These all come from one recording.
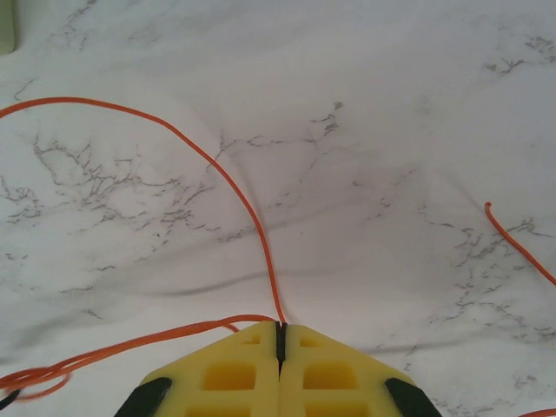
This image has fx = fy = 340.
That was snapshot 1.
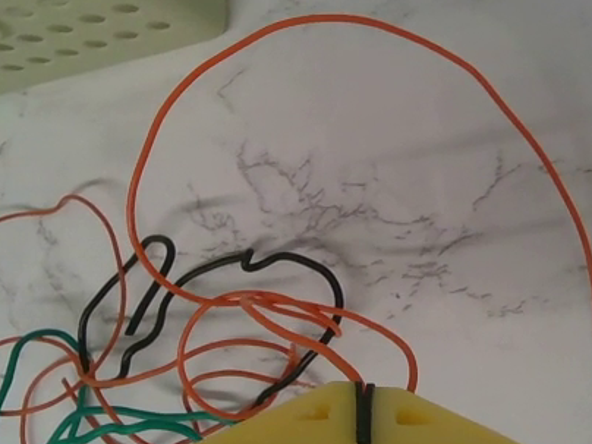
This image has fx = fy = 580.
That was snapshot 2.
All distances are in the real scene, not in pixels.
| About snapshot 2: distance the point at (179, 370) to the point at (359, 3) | 0.14 m. |
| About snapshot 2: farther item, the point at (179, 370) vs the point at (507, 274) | The point at (179, 370). |
